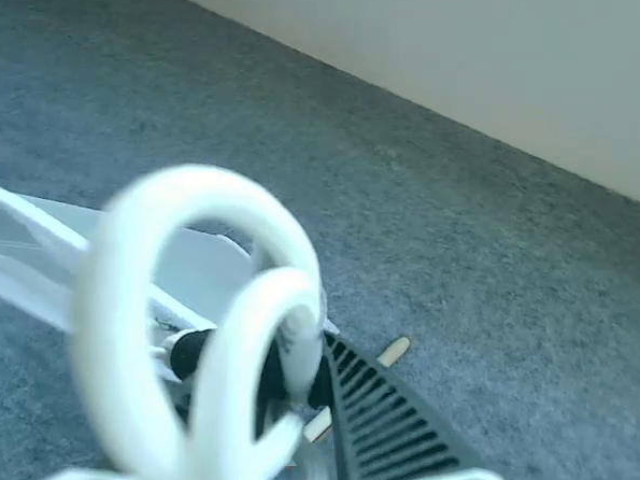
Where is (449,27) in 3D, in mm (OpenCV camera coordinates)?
(120, -198, 452)

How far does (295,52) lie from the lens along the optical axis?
0.537 meters

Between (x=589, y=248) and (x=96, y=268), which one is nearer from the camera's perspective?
(x=96, y=268)

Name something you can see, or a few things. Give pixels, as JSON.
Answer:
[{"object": "pouch", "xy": [192, 268]}]

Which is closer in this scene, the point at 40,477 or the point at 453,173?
the point at 40,477

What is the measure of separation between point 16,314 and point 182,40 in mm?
323

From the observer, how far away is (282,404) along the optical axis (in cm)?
11.6

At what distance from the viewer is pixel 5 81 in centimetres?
43.7

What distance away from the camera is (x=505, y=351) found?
353mm

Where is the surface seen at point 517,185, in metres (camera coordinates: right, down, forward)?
(0.191, -0.053, 0.465)

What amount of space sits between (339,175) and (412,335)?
0.516ft

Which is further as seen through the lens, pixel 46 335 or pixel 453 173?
pixel 453 173

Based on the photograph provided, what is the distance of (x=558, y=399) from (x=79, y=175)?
15.42 inches

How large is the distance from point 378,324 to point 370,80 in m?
0.284

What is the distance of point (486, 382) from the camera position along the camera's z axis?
339 mm

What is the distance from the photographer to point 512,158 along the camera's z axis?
1.602 feet

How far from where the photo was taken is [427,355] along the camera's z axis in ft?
1.153

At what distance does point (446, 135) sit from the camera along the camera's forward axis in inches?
19.50
